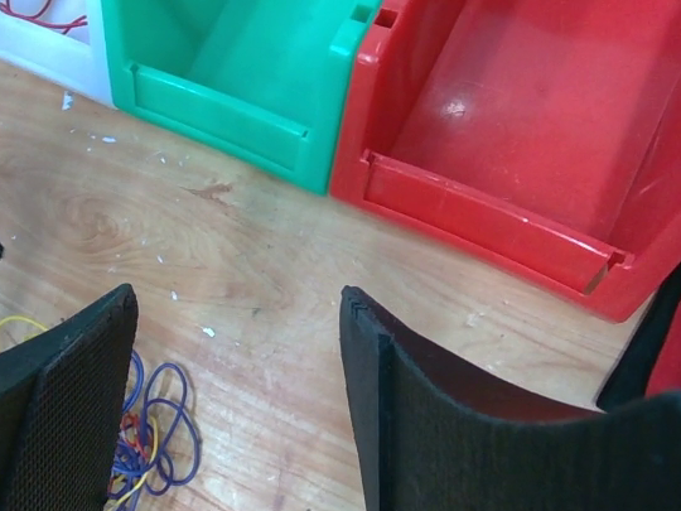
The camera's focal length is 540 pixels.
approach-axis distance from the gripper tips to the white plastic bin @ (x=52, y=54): 17.0 centimeters
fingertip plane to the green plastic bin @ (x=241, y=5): 20.8 centimeters
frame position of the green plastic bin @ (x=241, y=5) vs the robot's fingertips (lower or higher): Higher
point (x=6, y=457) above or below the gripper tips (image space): Below
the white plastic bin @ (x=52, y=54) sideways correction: Left by 10.4 centimeters
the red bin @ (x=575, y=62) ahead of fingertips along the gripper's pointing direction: 13.4 centimeters
